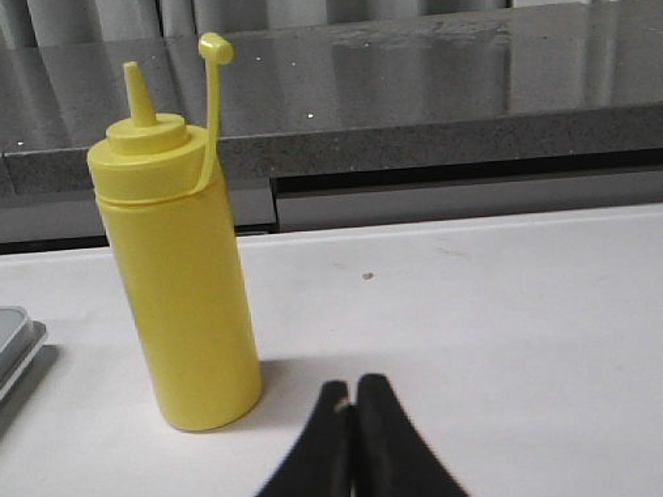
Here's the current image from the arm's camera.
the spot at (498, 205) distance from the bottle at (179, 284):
35.4 cm
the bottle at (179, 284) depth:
32.8 cm
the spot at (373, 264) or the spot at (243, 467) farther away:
the spot at (373, 264)
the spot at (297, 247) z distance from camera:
56.9 cm
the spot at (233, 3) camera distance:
111.4 cm
